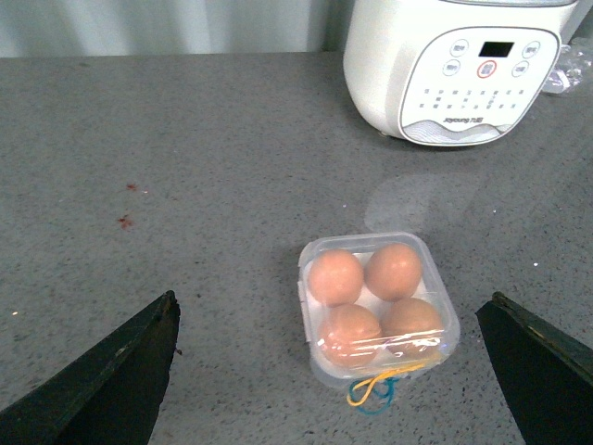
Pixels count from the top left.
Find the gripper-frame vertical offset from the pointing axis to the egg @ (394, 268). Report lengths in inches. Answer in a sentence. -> It's 3.6 inches down.
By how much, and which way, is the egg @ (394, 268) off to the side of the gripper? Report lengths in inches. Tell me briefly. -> Maybe 2.5 inches right.
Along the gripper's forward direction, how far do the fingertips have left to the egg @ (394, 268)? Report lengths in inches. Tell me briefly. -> Still 5.5 inches.
